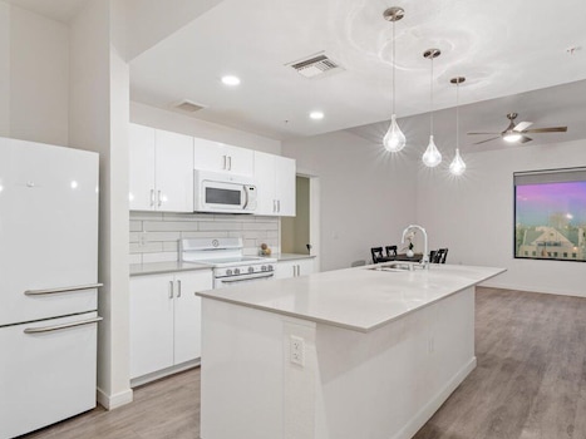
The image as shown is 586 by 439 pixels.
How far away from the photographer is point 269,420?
1769 millimetres

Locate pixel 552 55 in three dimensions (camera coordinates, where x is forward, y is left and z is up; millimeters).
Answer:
(2524, -1790, 1126)

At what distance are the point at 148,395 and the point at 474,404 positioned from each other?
2422mm

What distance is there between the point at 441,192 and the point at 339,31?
22.5 ft

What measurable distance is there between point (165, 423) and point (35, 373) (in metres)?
0.84

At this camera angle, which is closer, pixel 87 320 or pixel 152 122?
pixel 87 320

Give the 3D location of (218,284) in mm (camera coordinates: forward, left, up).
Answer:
(3532, 674, -598)

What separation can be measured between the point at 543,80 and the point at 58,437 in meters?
4.25

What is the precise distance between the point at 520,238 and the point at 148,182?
7.06 meters

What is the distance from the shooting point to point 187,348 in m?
3.34

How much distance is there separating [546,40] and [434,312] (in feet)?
6.26

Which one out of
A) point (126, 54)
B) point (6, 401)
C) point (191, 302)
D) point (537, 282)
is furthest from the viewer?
point (537, 282)

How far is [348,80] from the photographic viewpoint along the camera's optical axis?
3095mm

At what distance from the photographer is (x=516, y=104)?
4.62 meters

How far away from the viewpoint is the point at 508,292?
692 centimetres

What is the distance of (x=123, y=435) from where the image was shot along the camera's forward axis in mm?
2362

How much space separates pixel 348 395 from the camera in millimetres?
1746

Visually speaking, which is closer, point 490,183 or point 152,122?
point 152,122

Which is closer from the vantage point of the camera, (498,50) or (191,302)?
(498,50)

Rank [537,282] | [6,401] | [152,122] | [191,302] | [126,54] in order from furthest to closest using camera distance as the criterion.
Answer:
1. [537,282]
2. [152,122]
3. [191,302]
4. [126,54]
5. [6,401]

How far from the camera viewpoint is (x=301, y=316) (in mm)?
1613

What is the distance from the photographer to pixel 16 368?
7.69 ft

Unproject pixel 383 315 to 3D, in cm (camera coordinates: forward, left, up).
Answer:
(159, -39, -41)
